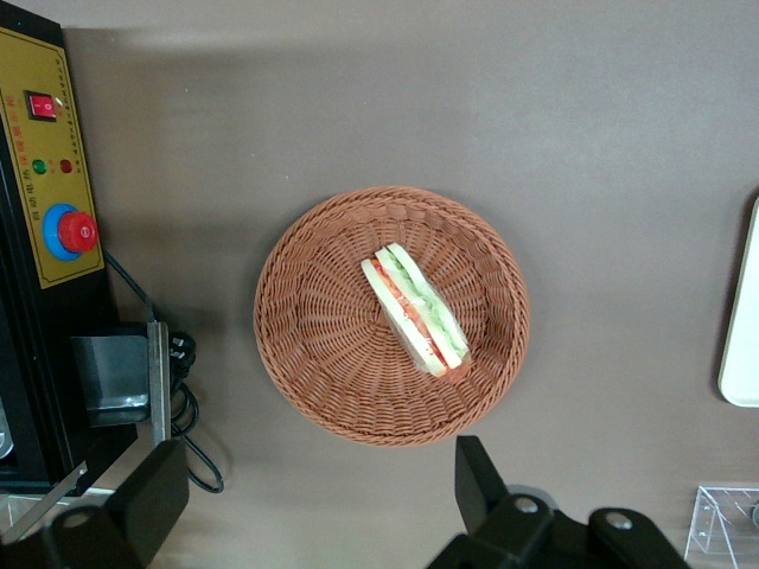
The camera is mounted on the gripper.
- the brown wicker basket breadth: 29 centimeters
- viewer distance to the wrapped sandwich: 44 centimeters
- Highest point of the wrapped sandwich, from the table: 13 centimeters
